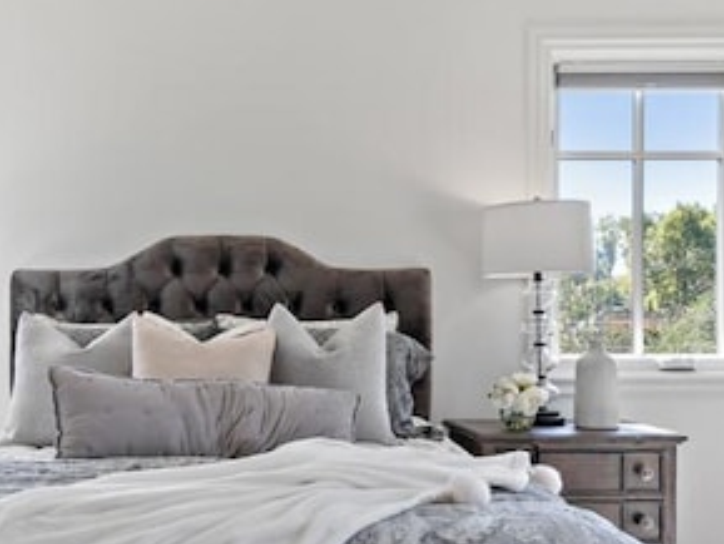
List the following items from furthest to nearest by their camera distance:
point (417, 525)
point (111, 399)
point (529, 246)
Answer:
point (529, 246)
point (111, 399)
point (417, 525)

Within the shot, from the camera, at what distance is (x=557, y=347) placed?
448cm

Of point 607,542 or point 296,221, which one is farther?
point 296,221

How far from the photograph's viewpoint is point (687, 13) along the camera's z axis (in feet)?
14.9

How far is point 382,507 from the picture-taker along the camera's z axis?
204cm

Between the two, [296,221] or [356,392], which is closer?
[356,392]

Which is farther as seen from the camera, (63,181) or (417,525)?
(63,181)

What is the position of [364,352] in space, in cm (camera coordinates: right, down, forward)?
(0, 27, 343)

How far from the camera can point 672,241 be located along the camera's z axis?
182 inches

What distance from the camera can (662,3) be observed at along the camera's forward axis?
4516 mm

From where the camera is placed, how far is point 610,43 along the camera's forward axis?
447 cm

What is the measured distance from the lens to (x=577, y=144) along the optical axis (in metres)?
4.56

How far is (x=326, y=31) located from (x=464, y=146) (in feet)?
2.43

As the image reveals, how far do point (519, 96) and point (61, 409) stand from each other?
7.95 feet

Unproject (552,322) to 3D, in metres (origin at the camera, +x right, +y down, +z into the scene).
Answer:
(0.77, 0.21, 4.43)

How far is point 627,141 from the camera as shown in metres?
4.60

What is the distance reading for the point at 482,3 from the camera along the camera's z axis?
173 inches

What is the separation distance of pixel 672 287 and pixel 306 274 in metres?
1.61

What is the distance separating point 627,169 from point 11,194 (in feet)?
8.54

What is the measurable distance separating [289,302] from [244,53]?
1.06 m

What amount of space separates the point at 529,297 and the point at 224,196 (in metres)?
1.33

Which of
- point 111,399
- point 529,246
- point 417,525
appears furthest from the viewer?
point 529,246

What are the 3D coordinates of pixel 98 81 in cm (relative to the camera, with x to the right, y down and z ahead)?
(-109, -79, 416)
